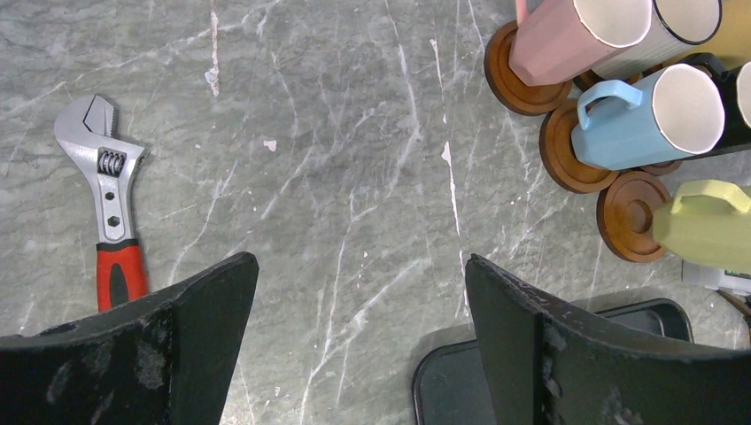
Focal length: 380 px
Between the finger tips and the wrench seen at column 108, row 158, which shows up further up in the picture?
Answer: The wrench seen at column 108, row 158 is further up in the picture.
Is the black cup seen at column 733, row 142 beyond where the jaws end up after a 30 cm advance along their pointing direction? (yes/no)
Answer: no
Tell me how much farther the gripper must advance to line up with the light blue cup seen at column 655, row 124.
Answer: The light blue cup seen at column 655, row 124 is 18.6 cm ahead.
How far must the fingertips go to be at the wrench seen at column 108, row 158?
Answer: That's about 27.1 cm.
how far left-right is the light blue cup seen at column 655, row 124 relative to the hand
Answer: That's 24.5 cm right.
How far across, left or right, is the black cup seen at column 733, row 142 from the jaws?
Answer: Roughly 35.4 cm right.
